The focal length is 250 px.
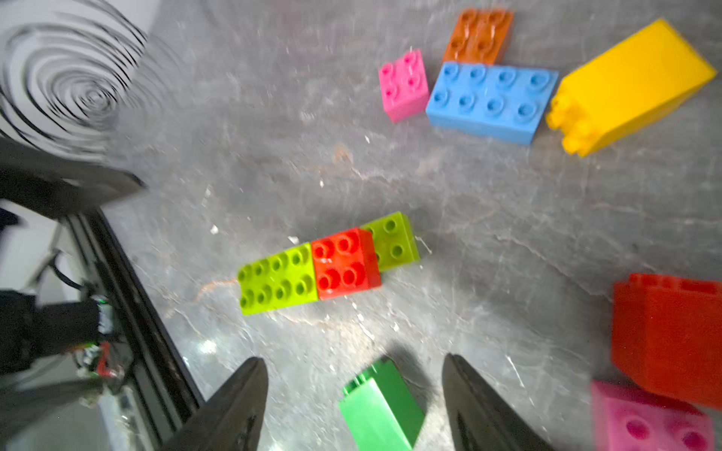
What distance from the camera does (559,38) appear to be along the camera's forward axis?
0.498 feet

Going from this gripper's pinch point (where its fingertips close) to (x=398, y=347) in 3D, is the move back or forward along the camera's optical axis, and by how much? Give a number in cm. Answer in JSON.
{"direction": "forward", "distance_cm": 8.0}

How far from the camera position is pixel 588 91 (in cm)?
11.7

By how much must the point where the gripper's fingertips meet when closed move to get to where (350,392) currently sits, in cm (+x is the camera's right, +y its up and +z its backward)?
(-0.3, -4.8, -6.3)

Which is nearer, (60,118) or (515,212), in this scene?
(515,212)

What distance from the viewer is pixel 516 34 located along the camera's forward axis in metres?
0.163

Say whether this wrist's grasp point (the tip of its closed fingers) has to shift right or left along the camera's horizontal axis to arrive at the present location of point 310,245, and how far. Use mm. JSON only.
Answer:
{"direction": "left", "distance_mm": 26}

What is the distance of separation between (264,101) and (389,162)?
16.5 centimetres

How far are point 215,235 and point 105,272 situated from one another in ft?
0.876

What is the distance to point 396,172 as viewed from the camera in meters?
0.190

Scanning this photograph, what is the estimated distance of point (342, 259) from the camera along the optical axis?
14.0 centimetres

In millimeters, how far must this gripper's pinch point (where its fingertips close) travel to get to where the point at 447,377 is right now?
35

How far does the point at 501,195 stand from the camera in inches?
6.17

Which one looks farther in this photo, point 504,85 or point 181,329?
point 181,329

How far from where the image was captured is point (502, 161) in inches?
6.24

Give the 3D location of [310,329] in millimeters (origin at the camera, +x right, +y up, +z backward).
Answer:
(-37, -81, -211)

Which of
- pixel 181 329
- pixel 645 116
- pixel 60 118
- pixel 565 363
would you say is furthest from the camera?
pixel 60 118

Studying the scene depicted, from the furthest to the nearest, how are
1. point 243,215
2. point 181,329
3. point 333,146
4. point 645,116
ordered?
1. point 181,329
2. point 243,215
3. point 333,146
4. point 645,116

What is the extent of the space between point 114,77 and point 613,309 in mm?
747

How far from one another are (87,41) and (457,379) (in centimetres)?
69.8

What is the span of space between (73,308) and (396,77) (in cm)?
47.6

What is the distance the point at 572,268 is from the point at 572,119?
2.87 inches

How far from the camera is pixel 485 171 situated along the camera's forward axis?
0.163m

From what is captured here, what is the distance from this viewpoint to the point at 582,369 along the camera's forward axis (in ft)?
0.429

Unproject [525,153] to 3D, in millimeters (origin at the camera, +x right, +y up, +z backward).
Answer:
(104, 41, -153)

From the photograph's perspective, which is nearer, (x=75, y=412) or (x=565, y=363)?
(x=565, y=363)

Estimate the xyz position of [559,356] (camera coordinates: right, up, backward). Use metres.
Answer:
(0.111, -0.066, -0.135)
